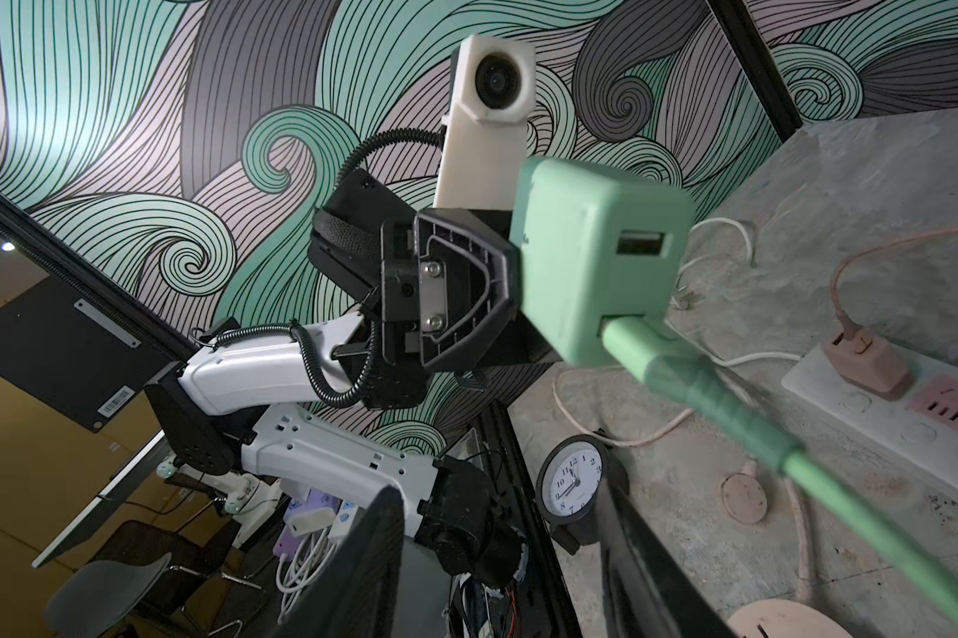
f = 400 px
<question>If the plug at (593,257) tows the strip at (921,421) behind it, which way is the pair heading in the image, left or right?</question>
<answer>left</answer>
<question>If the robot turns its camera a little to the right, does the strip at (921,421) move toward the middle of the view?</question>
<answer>yes</answer>
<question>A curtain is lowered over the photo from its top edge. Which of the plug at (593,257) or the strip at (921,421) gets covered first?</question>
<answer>the plug</answer>
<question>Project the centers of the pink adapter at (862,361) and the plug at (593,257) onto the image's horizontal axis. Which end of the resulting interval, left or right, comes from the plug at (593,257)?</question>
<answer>left</answer>
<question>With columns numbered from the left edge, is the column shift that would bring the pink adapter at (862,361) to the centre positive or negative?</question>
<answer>negative</answer>
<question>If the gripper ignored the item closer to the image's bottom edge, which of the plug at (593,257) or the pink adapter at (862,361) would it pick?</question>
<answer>the plug</answer>
